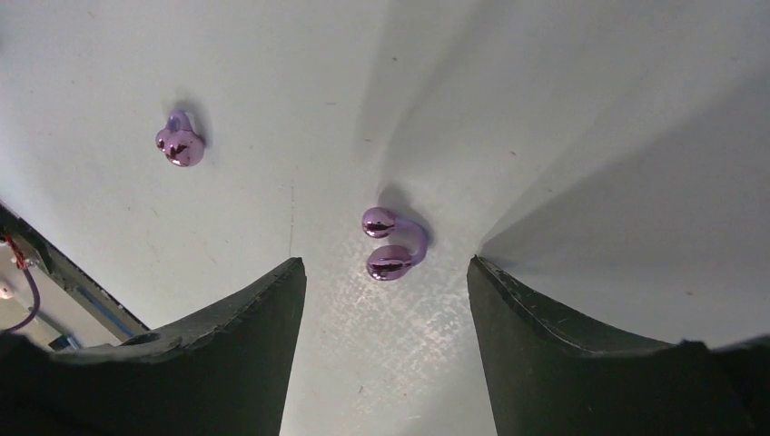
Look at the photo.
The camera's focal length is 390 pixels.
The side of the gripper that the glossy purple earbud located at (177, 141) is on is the left.
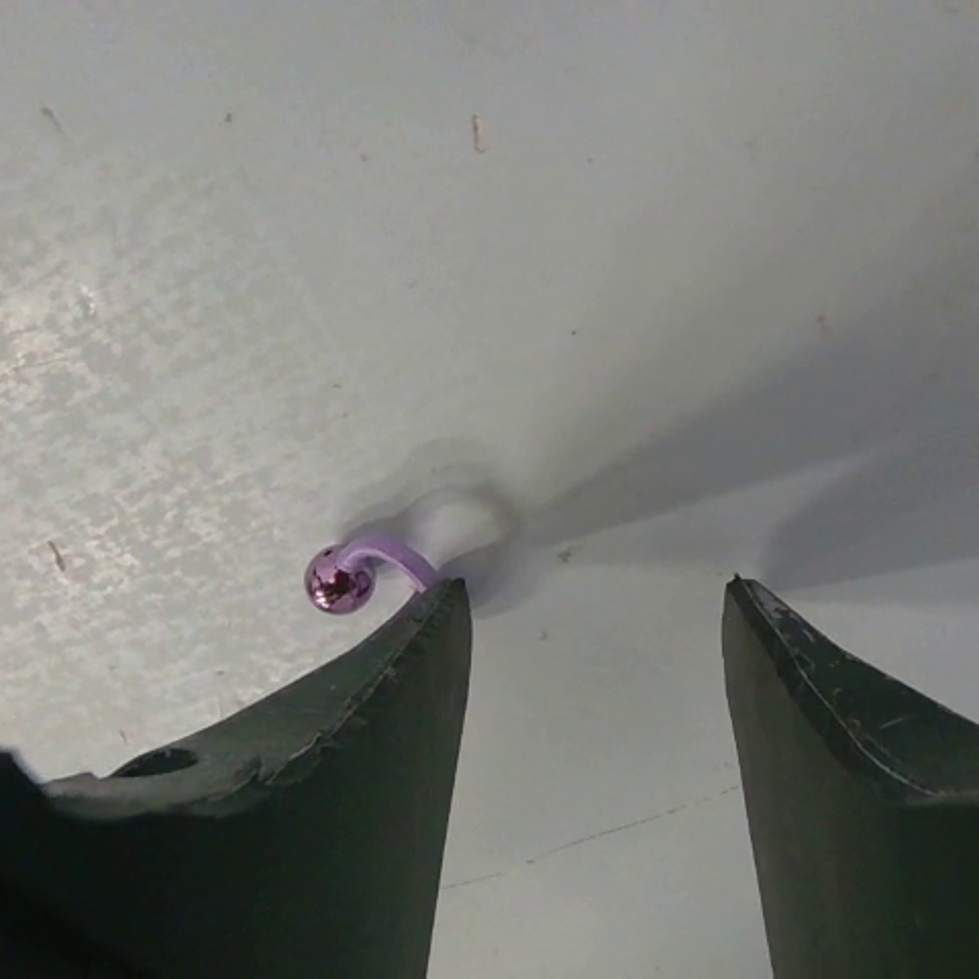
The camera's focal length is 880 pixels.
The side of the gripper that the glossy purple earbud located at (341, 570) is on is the left.
